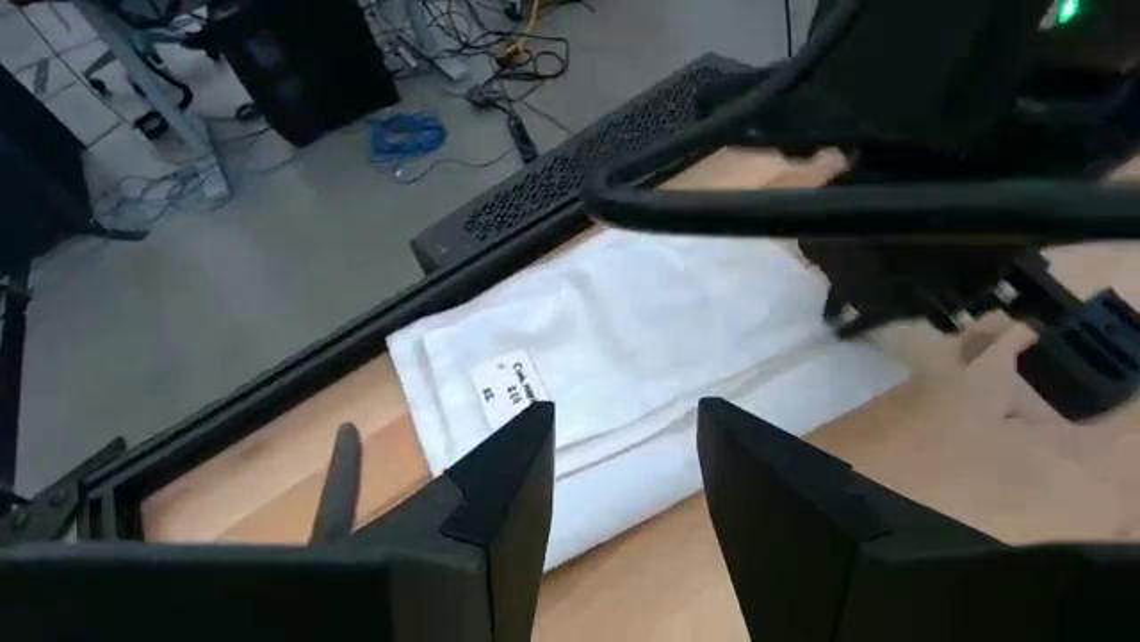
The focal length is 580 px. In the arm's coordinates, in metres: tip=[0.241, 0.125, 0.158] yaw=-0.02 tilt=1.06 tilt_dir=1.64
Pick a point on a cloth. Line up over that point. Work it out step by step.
Cloth: at (654, 321)
Spot straight below the gripper: (663, 635)
Error right in the picture ≈ 0.011 m
Error up in the picture ≈ 0.169 m
Picture right, in the arm's axes = (cos(yaw), sin(yaw)) = (cos(-0.02), sin(-0.02)) = (1.000, -0.020)
Picture up, in the arm's axes = (-sin(yaw), cos(yaw)) = (0.020, 1.000)
Move = error right × picture right + error up × picture up = 0.011 × (1.000, -0.020) + 0.169 × (0.020, 1.000) = (0.014, 0.169) m
New position = tip + move = (0.241, 0.125) + (0.014, 0.169) = (0.255, 0.294) m
Distance to move = √(0.014² + 0.169²) = 0.170 m
Lined up already (within 0.02 m)? 0.170 ≥ 0.02, so no
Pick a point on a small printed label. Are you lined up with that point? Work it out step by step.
Small printed label: at (504, 377)
Spot straight below the gripper: (663, 635)
Error right in the picture ≈ -0.080 m
Error up in the picture ≈ 0.140 m
Picture right, in the arm's axes = (cos(yaw), sin(yaw)) = (cos(-0.02), sin(-0.02)) = (1.000, -0.020)
Picture up, in the arm's axes = (-sin(yaw), cos(yaw)) = (0.020, 1.000)
Move = error right × picture right + error up × picture up = -0.080 × (1.000, -0.020) + 0.140 × (0.020, 1.000) = (-0.077, 0.142) m
New position = tip + move = (0.241, 0.125) + (-0.077, 0.142) = (0.164, 0.267) m
Distance to move = √((-0.077)² + 0.142²) = 0.162 m
Lined up (within 0.02 m)? 0.162 ≥ 0.02, so no
